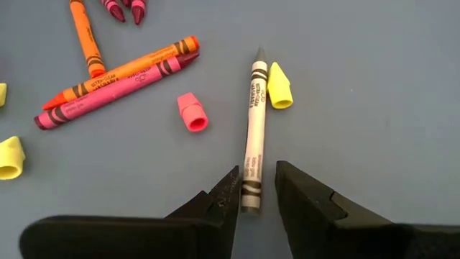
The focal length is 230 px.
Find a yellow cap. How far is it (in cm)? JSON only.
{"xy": [279, 85], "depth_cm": 11.0}
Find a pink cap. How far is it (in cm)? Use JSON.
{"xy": [192, 113], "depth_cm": 10.5}
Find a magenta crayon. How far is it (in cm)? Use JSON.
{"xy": [116, 89], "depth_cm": 11.4}
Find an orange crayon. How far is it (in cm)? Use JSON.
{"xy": [123, 69], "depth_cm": 11.7}
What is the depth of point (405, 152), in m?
0.102
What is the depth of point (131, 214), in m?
0.097
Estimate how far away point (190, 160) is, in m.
0.105
